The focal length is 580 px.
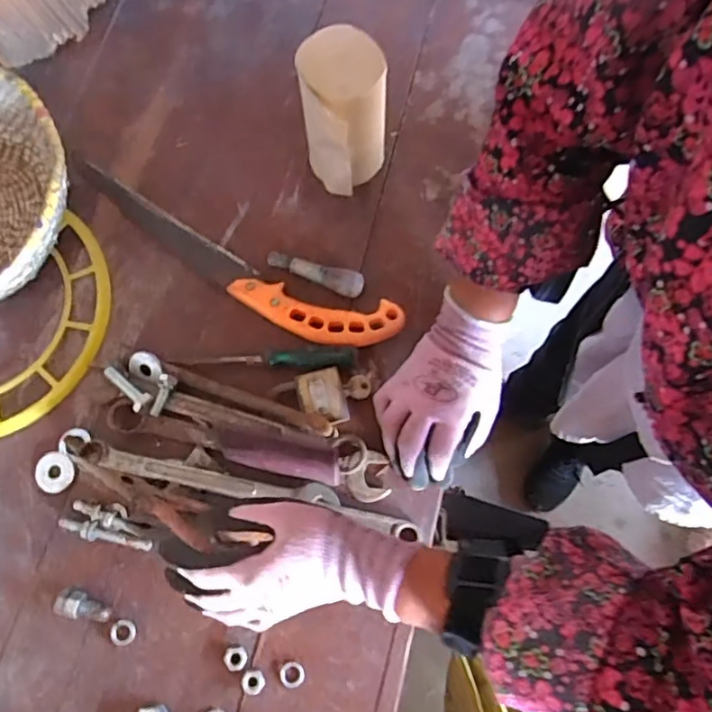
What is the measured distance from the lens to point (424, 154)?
58.5 centimetres

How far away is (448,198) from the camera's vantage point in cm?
57.9

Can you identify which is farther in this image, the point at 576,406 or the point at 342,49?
the point at 576,406

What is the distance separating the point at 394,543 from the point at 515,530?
0.266 feet

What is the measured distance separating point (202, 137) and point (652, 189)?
466 mm

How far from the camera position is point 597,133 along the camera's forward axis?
30.6cm

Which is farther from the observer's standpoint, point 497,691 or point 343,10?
point 343,10

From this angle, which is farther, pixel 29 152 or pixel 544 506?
pixel 544 506

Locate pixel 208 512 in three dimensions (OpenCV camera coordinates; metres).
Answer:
(-0.121, 0.129, 0.476)

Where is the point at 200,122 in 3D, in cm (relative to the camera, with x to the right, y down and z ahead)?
(-16.2, -24.3, 60.1)

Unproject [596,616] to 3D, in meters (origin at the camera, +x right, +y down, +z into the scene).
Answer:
(0.128, 0.139, 0.308)

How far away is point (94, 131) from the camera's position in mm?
600

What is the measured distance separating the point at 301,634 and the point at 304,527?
0.144 metres

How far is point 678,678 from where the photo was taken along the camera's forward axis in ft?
0.921

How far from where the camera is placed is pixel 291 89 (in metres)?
0.617

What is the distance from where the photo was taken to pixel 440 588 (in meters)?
0.353

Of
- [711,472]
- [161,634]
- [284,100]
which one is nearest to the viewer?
[711,472]

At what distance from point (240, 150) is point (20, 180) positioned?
0.217 meters

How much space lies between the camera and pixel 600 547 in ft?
1.160

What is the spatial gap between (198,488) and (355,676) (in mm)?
197

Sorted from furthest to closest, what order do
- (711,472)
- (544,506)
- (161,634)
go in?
(544,506)
(161,634)
(711,472)

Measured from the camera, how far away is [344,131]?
1.545 ft

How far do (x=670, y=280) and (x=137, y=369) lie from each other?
43.0 cm
